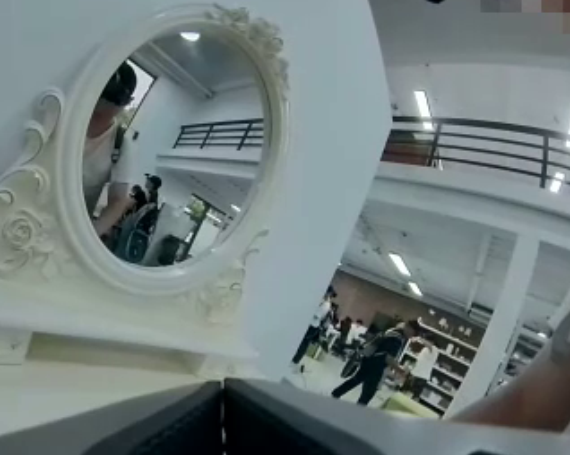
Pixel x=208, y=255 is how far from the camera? About 25.6 in
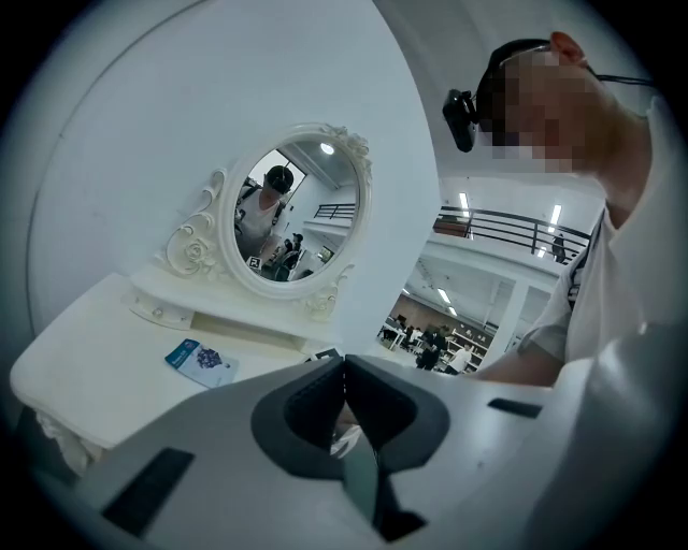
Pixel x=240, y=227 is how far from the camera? About 17.4 in
